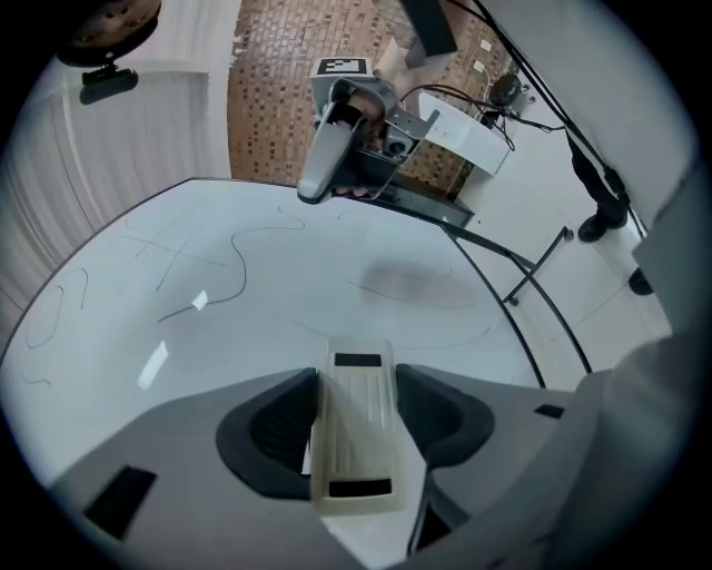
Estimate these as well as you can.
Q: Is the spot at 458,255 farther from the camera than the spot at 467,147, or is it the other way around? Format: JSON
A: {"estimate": "spot at 467,147"}
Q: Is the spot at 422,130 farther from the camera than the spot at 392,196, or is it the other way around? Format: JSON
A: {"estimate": "spot at 392,196"}
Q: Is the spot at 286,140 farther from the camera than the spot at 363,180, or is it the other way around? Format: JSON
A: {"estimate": "spot at 286,140"}
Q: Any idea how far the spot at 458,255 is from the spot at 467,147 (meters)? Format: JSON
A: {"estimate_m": 1.37}
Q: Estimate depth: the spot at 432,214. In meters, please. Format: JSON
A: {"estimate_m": 1.44}
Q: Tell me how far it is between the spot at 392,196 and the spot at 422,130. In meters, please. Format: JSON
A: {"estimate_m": 1.36}
